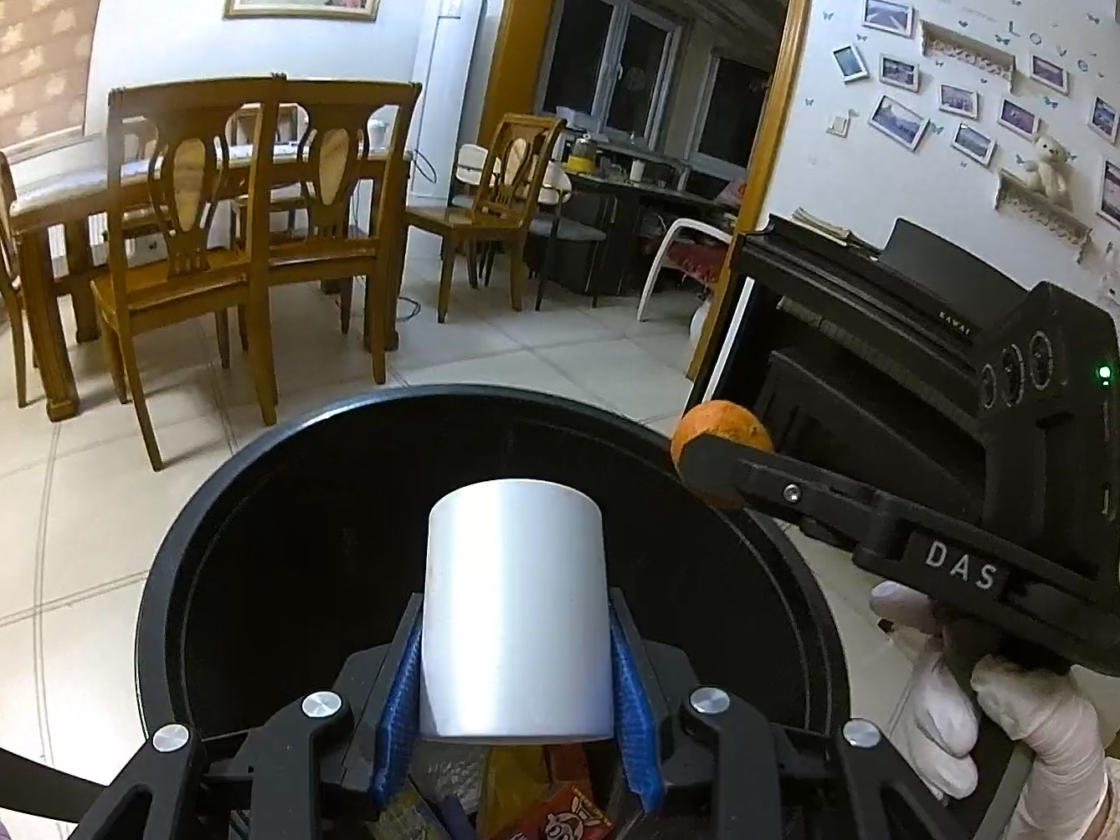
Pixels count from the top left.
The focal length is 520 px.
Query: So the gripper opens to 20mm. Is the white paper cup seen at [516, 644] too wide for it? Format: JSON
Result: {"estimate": true}
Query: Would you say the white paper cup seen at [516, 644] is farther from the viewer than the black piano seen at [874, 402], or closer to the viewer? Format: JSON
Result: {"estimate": "closer"}
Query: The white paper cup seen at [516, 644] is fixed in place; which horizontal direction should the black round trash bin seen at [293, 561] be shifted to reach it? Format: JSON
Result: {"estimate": "right"}
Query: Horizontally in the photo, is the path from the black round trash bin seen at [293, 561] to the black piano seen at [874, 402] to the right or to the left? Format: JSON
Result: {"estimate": "right"}
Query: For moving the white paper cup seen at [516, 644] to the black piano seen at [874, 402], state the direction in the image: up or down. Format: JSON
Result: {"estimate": "up"}
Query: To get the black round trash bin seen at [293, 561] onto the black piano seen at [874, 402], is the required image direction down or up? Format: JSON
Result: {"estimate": "up"}
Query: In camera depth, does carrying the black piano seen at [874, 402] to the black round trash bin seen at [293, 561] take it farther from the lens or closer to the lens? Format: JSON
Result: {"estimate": "closer"}
